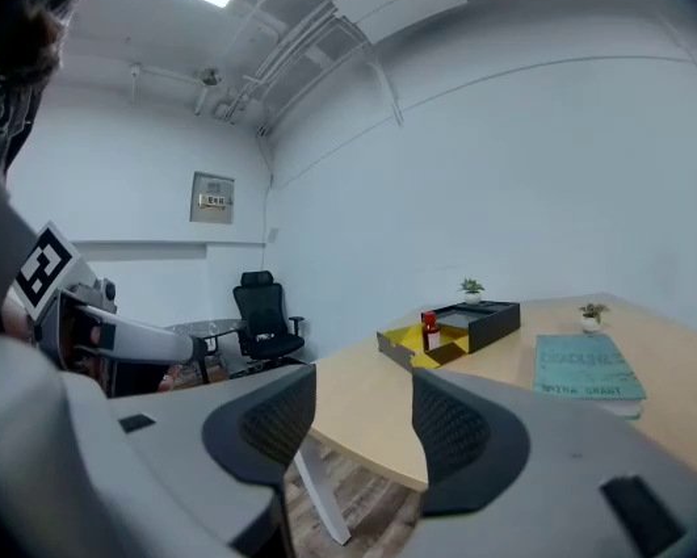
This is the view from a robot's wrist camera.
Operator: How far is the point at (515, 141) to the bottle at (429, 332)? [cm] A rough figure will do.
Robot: approx. 118 cm
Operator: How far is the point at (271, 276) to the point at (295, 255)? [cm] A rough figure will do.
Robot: approx. 42 cm
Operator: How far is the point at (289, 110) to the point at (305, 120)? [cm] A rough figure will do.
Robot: approx. 35 cm
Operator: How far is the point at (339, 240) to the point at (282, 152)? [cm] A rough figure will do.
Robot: approx. 157 cm
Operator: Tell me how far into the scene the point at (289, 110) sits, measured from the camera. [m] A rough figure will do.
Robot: approx. 1.95 m
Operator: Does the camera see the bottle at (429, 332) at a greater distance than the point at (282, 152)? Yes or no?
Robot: no
